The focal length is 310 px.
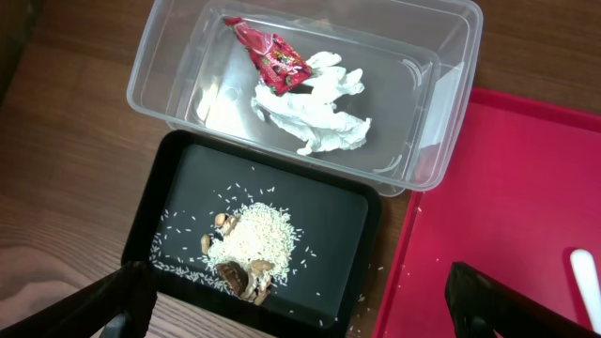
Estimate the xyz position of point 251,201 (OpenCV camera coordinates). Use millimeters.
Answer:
(-62, 39, 381)

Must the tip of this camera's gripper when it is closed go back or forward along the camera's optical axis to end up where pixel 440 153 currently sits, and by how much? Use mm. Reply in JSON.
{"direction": "forward", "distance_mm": 176}

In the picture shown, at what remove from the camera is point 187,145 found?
0.396m

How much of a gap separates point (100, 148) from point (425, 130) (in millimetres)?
420

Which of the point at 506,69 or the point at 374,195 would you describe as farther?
the point at 506,69

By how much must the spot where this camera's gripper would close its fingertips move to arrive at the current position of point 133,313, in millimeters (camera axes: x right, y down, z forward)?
(-46, 6, -11)

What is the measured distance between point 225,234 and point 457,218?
10.96 inches

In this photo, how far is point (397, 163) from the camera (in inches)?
14.47

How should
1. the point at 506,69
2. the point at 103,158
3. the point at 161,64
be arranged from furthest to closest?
the point at 103,158, the point at 506,69, the point at 161,64

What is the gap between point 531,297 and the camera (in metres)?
0.339

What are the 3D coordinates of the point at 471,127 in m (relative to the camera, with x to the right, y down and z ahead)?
(0.206, -0.051, 0.365)

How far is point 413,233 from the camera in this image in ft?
1.177

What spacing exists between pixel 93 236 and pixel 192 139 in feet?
0.615

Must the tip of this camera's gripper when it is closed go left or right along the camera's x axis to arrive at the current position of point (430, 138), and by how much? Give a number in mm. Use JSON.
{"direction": "right", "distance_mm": 132}

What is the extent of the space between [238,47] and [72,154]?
0.893 feet

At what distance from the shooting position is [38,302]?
39.9 centimetres

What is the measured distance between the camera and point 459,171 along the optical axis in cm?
36.1

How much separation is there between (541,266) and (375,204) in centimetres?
19.9

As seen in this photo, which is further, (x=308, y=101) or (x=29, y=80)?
(x=29, y=80)

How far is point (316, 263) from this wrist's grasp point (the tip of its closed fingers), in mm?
283

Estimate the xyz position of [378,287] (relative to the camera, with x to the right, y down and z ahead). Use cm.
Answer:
(9.2, 13.9, 35.8)

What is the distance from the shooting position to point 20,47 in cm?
44.1

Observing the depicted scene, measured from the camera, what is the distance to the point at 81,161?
0.414 m

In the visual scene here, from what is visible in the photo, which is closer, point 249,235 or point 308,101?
point 308,101

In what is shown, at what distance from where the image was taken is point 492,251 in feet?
1.142

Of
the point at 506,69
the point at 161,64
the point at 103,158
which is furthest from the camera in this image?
the point at 103,158

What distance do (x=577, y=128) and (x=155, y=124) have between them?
1.719 ft
